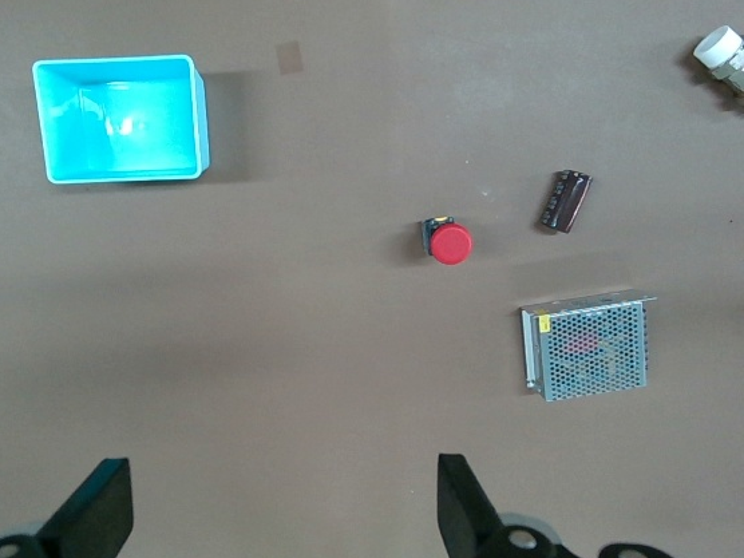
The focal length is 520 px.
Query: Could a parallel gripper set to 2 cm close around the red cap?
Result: No
